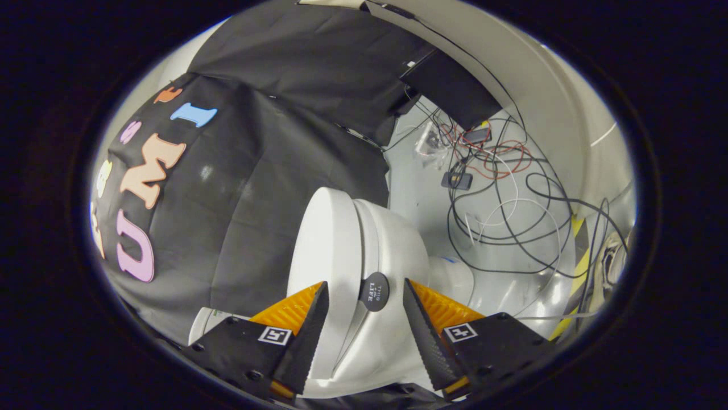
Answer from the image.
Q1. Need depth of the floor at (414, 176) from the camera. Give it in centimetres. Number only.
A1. 69.6

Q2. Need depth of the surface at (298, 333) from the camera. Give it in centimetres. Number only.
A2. 6.8

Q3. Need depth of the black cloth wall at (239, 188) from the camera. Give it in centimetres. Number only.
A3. 60.3

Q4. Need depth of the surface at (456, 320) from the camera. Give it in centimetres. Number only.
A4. 7.8

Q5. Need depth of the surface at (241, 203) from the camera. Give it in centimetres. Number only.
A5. 59.6

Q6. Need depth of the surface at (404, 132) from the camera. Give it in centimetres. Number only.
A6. 87.9

